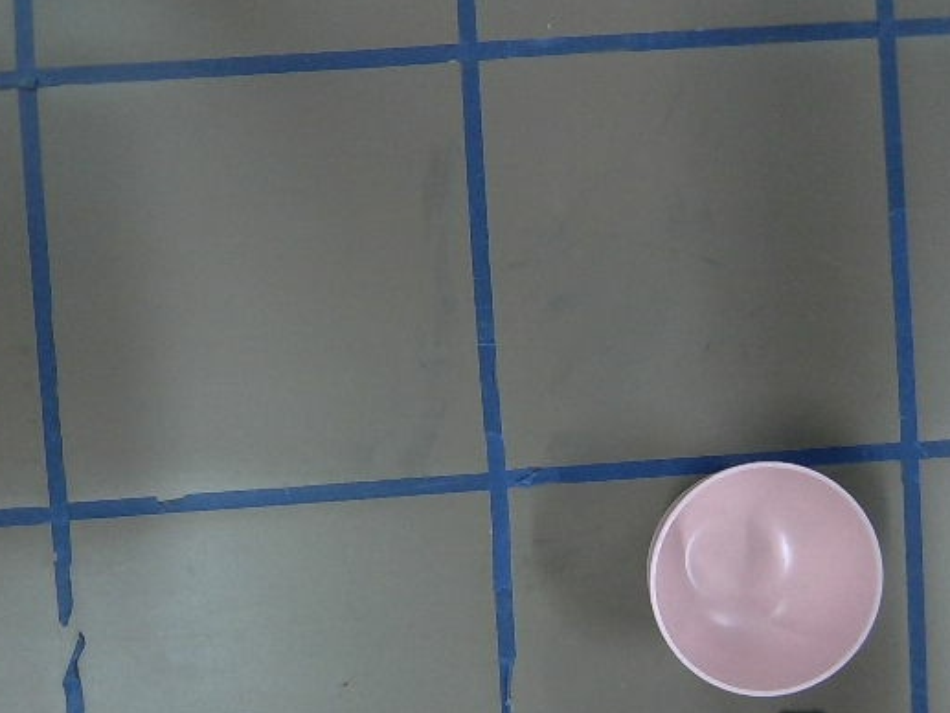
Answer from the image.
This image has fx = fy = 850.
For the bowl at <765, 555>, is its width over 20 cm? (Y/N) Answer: N.
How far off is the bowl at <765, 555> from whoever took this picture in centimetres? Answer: Around 47.6 cm.
